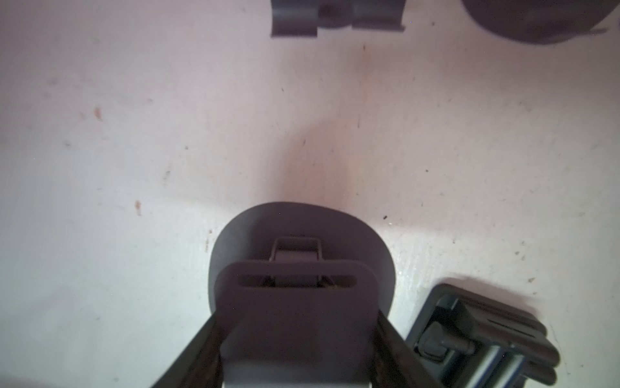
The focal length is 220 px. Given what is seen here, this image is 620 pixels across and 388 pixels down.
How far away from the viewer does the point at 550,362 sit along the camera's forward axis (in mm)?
123

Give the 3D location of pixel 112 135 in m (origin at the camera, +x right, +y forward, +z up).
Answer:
(-0.132, 0.153, 0.038)

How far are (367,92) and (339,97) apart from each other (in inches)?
0.67

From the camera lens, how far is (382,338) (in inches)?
2.80

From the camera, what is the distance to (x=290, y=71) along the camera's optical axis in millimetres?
131

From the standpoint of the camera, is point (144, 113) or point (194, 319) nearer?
point (144, 113)

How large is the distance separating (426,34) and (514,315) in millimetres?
170

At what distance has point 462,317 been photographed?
132mm

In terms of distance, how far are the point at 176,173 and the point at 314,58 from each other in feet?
0.38

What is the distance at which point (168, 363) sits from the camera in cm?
8.6

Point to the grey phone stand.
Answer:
(254, 228)

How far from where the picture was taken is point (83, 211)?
0.556 feet

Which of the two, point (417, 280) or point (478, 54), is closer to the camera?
point (478, 54)

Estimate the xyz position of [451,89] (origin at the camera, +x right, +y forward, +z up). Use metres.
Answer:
(0.086, 0.123, 0.055)

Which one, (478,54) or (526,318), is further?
(526,318)

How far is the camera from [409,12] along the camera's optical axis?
11.8 centimetres

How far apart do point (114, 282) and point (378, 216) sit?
217 millimetres

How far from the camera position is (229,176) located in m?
0.15
